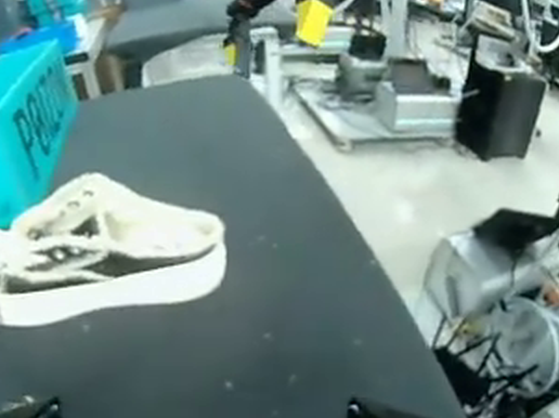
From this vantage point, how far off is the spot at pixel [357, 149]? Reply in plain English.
The z-distance from the camera to the spot at pixel [357, 149] is 2066mm.

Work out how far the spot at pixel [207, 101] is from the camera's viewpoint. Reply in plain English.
Looking through the camera, the spot at pixel [207, 101] is about 707mm away.

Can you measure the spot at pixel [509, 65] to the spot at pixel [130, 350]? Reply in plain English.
The distance separating the spot at pixel [509, 65] and the spot at pixel [130, 350] is roughly 2406mm.

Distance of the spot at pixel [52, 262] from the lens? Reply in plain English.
The spot at pixel [52, 262] has a depth from the camera of 288mm.

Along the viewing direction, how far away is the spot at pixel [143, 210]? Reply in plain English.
The spot at pixel [143, 210] has a depth from the camera of 346mm.

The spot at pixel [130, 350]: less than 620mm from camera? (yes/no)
yes

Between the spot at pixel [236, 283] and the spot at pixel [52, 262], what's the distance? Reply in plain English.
The straight-line distance between the spot at pixel [236, 283] and the spot at pixel [52, 262] is 168mm.

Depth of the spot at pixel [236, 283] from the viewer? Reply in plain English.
Seen from the camera, the spot at pixel [236, 283] lies at a depth of 360mm.

